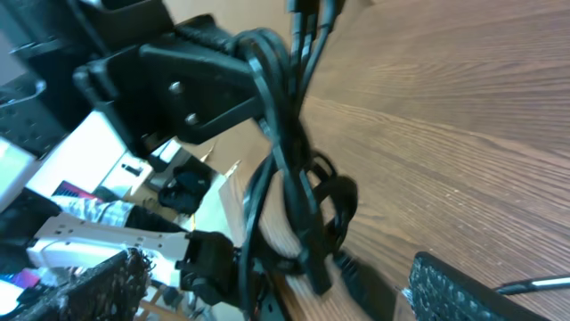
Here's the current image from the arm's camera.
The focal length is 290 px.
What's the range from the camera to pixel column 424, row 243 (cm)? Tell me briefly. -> Pixel column 424, row 243 lies at roughly 34.7 cm from the camera.
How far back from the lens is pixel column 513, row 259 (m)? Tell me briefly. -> The distance between the lens and pixel column 513, row 259 is 0.274 m.
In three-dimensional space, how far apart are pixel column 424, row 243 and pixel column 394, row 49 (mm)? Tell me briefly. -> Pixel column 394, row 49 lies at a distance from pixel column 424, row 243 of about 492 mm.
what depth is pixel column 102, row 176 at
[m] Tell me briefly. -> Measured from the camera, pixel column 102, row 176 is 3.313 m away.
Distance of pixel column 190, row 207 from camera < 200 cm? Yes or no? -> No
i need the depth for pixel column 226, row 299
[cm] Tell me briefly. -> In camera coordinates, pixel column 226, row 299 has a depth of 41.3 cm.
